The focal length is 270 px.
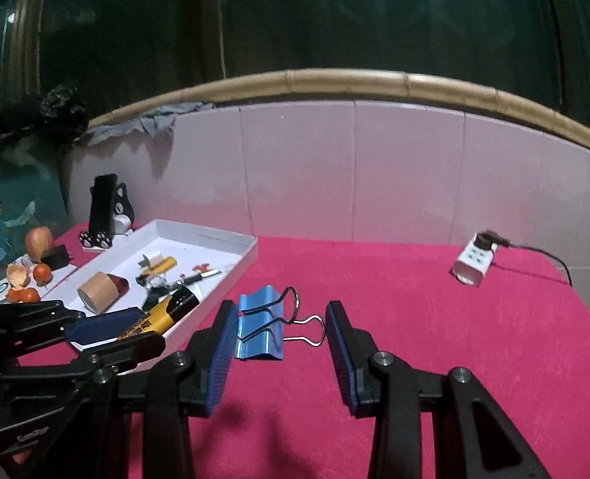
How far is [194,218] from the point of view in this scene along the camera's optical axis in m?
0.55

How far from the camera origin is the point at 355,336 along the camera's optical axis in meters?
0.10

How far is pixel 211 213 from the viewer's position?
1.767 ft

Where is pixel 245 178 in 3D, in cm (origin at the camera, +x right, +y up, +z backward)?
(-9.1, 11.5, -49.0)

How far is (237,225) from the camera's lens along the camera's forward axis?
53.8 centimetres

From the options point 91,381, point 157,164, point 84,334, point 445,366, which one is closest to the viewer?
point 91,381

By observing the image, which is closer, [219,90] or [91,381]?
[91,381]

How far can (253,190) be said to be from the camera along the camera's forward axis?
49.8cm

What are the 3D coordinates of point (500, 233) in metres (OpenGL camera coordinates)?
(0.419, 0.010, -0.434)

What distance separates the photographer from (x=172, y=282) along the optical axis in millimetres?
397

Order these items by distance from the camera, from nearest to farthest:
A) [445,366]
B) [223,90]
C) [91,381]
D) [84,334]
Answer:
1. [91,381]
2. [84,334]
3. [445,366]
4. [223,90]

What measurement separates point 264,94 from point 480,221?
47.4 cm

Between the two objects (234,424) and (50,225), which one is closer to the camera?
(234,424)

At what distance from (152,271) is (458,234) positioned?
1.830 ft

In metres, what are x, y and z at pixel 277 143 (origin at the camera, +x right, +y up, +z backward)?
(-0.029, 0.168, -0.449)

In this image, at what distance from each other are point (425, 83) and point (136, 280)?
0.61 metres

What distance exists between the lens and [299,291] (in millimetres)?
383

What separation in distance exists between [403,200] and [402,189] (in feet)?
0.07

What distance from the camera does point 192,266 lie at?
17.33 inches

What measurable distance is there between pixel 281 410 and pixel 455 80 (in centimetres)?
57.7

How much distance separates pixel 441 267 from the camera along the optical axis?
0.41 metres

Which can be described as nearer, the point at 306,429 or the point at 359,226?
the point at 306,429

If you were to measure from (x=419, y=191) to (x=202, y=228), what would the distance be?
40.0cm
